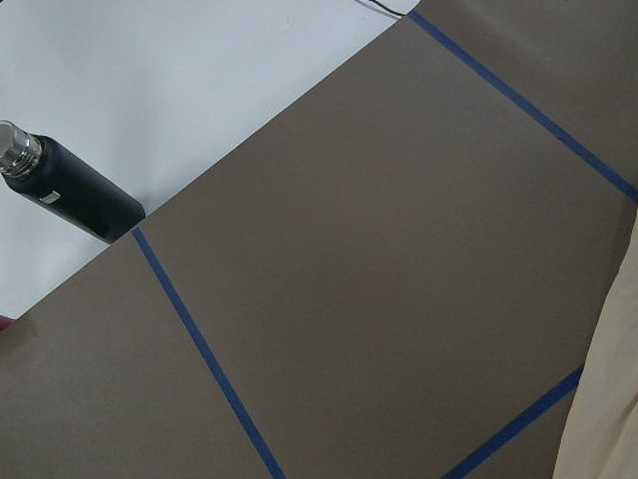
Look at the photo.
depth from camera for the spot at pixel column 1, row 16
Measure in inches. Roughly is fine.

~40 in

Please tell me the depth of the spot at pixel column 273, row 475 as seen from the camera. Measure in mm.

~500 mm

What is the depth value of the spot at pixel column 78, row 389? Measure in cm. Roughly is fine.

~58 cm

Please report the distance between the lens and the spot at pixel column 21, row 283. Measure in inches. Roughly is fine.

~31 in

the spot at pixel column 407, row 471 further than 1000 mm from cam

no

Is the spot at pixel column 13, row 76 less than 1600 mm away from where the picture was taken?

yes

